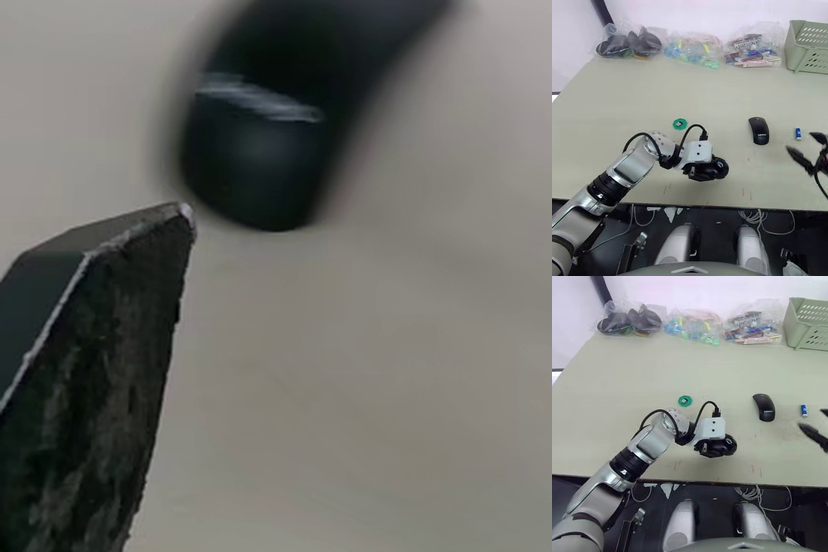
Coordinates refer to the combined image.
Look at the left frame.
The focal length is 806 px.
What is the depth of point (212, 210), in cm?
22.1
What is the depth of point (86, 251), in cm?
7.1
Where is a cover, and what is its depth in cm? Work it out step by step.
Pixel: (303, 83)
Endpoints: (222, 26), (361, 117)
Span in the image = sqrt((361 - 222)**2 + (117 - 26)**2) = 166 px
True span ~ 4.9 cm
Depth = focal length * true span / span in the image = 806 * 4.9 / 166 = 23.8 cm
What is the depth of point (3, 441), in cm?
5.7
